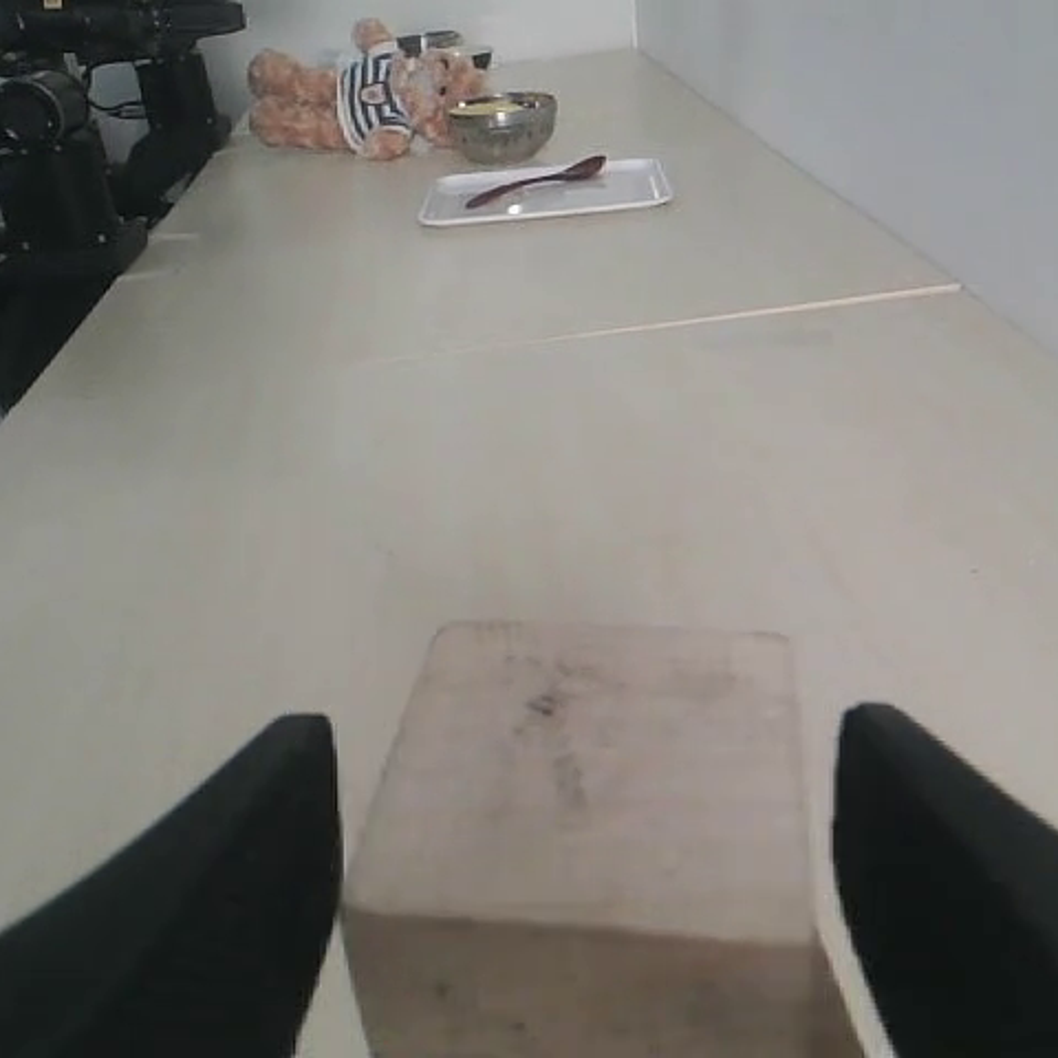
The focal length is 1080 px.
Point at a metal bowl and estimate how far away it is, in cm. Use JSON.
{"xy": [501, 124], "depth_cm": 136.9}
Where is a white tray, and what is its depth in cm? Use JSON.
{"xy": [622, 192], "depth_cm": 117.4}
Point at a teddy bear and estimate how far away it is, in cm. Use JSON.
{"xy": [347, 102], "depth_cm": 151.2}
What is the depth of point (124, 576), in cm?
58.2
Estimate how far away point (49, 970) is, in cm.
7.0
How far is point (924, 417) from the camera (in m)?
0.67
